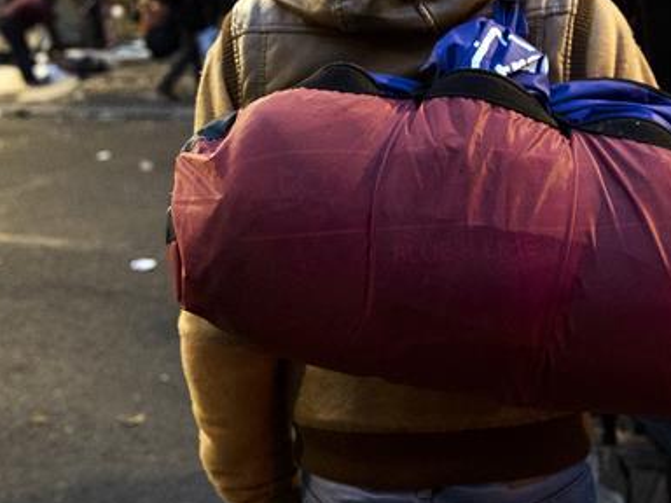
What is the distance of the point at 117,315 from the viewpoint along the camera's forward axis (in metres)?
5.91

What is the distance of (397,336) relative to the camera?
120 cm

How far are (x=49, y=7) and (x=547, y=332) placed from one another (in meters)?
16.9

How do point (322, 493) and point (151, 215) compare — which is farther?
point (151, 215)

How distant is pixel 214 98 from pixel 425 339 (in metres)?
0.61

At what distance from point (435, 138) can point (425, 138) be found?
11 millimetres

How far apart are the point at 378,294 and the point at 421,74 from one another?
0.31m

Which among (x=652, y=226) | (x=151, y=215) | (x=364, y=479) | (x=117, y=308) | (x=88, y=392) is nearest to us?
(x=652, y=226)

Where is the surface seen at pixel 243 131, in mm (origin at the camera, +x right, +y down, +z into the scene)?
(-97, -129, 1229)

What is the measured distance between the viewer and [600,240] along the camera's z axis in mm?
1136

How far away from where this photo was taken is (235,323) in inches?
50.6

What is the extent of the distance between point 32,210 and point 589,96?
7.50 meters

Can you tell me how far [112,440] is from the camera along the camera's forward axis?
14.7 ft

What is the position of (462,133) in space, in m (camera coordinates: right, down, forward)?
(0.13, -0.12, 1.16)

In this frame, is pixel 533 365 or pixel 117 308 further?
pixel 117 308

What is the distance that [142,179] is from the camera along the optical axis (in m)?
9.25

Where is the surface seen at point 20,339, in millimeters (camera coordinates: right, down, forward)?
(-1492, 412, 5675)

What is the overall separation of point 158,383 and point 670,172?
406cm

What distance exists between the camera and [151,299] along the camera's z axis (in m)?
6.13

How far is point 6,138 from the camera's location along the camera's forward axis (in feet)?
39.4

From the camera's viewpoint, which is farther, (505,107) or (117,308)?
(117,308)

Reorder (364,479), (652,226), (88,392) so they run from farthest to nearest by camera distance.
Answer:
1. (88,392)
2. (364,479)
3. (652,226)

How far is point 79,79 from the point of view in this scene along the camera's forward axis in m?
15.8
